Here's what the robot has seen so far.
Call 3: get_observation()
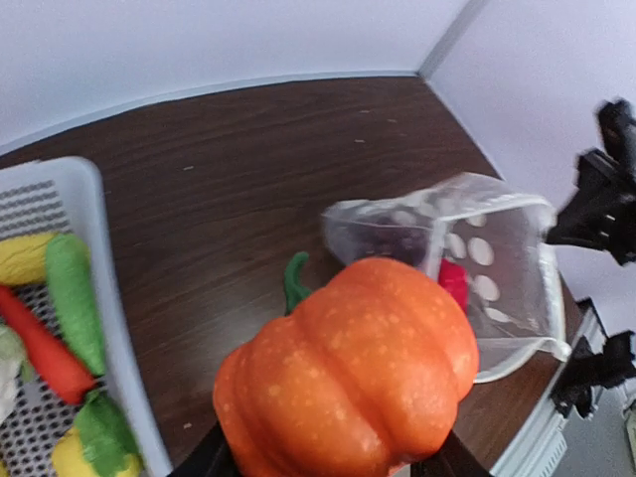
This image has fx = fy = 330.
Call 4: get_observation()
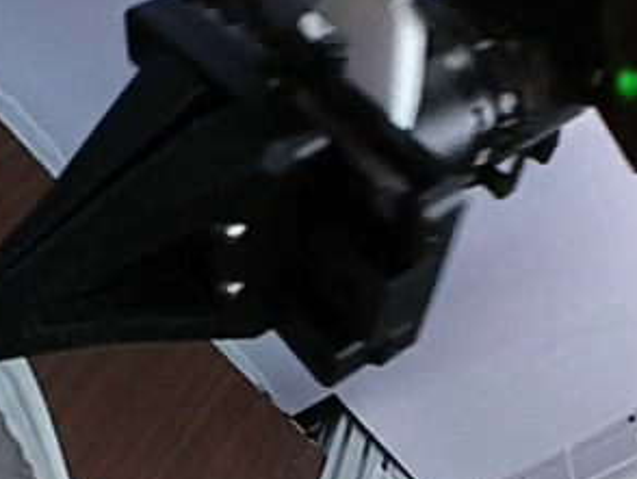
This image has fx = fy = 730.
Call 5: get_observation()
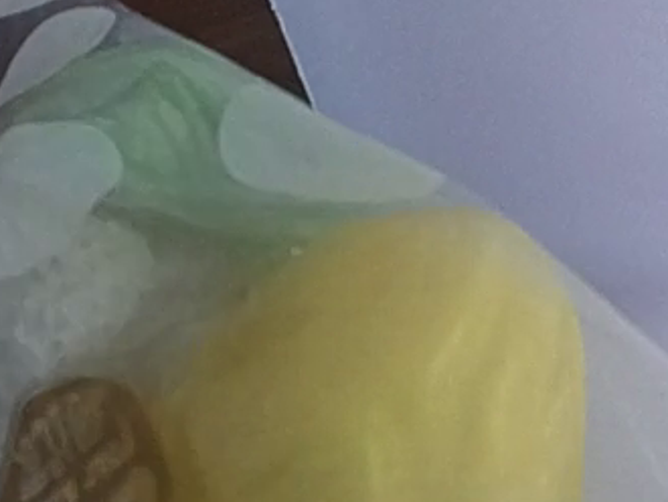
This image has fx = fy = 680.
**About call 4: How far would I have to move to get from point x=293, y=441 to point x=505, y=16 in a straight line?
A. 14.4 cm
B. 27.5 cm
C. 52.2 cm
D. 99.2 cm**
C. 52.2 cm

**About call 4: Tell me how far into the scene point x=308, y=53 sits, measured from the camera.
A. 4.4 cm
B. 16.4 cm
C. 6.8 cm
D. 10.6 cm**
B. 16.4 cm

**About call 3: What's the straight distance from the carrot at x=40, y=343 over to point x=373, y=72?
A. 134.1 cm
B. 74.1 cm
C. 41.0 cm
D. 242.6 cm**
B. 74.1 cm

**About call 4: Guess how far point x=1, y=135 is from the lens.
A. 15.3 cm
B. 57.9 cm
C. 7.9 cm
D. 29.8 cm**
B. 57.9 cm

